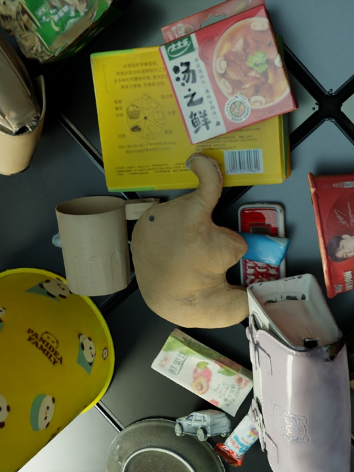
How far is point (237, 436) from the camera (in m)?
0.772
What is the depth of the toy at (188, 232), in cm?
68.0
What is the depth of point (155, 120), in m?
0.642
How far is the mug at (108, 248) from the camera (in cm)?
73.9
